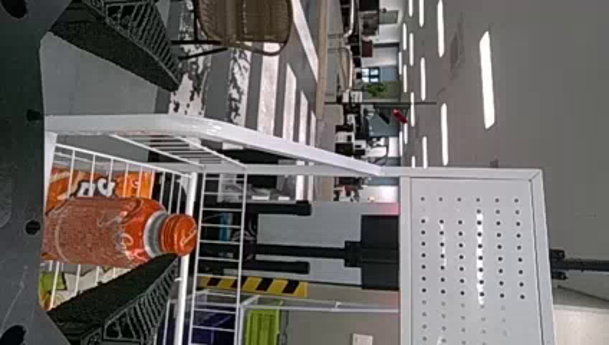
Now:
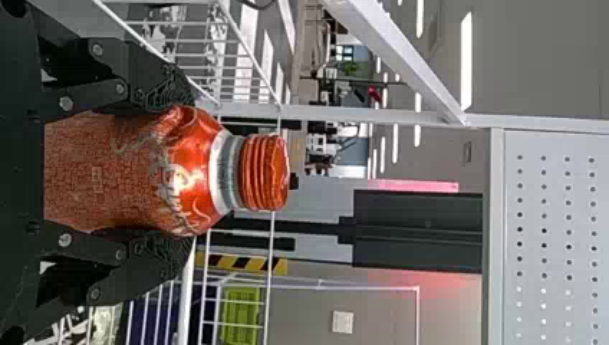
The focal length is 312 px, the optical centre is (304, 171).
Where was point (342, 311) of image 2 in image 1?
[361, 334]
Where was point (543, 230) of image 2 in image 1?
[442, 256]
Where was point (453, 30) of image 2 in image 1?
[471, 49]
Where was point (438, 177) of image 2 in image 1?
hidden
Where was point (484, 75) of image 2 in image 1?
[505, 92]
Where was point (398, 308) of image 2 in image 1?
hidden
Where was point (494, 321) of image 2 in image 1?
[405, 327]
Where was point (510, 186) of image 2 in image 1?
[415, 221]
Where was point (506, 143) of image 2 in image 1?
[412, 188]
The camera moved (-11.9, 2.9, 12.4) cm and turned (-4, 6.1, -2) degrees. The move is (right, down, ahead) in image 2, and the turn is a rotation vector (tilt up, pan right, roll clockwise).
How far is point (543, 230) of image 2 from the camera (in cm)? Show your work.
Same point in image 1: (442, 256)
Lens distortion: small
Without the rotation = (442, 256) rotated by (4, -6.1, 2) degrees = (400, 234)
Parallax in x = 400 - 543 = -143 px
Pixels from centre = 400 - 304 = 96 px
Depth = (focal length * move right - pixels from centre * move ahead) / parallax = (312 * (-11.9) - 96 * 12.4) / (-143) = (-3712.8 - 1190.4) / (-143) = -4903.2 / (-143) = 34.3 cm
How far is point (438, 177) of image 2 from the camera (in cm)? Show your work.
Same point in image 1: hidden, so can't triangulate
Depth ≈ 473.5 cm
